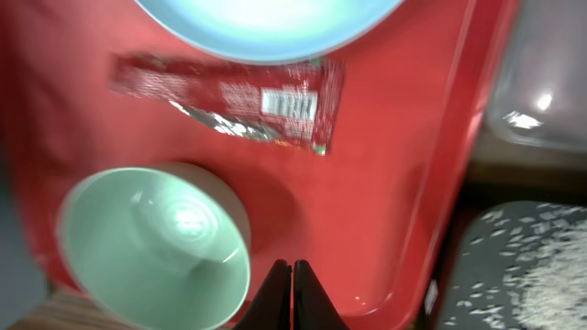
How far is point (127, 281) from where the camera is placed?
200 mm

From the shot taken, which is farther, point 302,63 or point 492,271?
point 492,271

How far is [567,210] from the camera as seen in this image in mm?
185

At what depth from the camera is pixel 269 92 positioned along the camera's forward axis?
17.1 cm

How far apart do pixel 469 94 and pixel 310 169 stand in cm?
10.2

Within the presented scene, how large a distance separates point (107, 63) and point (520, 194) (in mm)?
276

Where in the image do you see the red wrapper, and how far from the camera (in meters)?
(238, 96), 0.172 meters

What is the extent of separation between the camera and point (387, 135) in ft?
0.60

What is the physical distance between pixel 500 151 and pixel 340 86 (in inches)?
4.08

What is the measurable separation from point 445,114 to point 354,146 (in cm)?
5.6

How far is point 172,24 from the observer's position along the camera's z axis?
0.16 metres

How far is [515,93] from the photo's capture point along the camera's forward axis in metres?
0.16

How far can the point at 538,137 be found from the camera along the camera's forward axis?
167 mm

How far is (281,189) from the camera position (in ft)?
0.67

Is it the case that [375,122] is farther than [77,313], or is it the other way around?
[77,313]

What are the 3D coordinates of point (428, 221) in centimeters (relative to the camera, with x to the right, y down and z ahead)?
(8.7, 3.6, 18.8)

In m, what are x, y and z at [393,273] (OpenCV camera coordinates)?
(0.075, 0.080, 0.216)

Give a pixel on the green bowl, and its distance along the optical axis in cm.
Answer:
[150, 243], 22.0 cm
